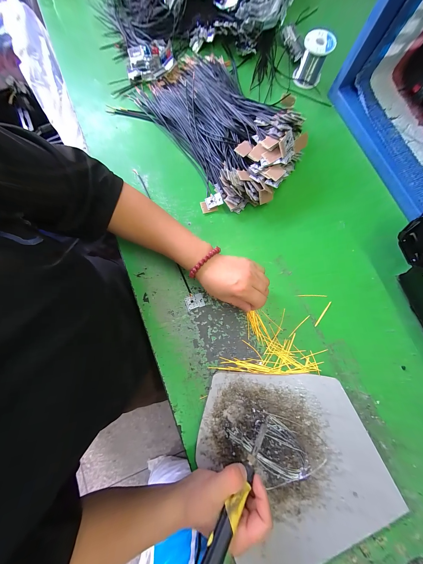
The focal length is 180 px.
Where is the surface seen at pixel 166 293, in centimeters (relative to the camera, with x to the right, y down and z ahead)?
(-8.2, 2.1, 33.5)

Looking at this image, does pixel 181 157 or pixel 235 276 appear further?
pixel 181 157

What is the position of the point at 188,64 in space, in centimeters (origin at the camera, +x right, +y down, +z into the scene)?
(-5.4, -51.0, 42.8)

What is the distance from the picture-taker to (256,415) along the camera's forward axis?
0.944 feet

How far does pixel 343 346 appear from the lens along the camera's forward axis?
0.324m

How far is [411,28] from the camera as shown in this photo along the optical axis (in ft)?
1.092

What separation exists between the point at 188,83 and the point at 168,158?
7.09 inches

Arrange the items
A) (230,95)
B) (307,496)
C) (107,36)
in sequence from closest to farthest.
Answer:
(307,496) → (230,95) → (107,36)

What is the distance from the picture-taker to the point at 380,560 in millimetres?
266

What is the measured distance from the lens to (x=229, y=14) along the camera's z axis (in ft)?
1.318

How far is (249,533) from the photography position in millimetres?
200

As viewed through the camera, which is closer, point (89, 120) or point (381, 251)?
point (381, 251)

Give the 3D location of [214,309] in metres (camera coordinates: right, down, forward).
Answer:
(0.005, 0.050, 0.331)

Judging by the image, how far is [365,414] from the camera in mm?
303

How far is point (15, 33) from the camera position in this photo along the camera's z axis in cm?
49.2

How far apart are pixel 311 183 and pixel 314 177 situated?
0.049 ft

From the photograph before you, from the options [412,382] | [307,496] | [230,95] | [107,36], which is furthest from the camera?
[107,36]

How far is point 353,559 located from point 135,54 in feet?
3.239

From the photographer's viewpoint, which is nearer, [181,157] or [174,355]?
[174,355]

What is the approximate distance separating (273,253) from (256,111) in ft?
0.898

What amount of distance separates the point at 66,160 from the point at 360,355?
1.726 ft

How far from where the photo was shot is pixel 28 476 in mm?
164

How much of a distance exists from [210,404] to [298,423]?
0.461ft
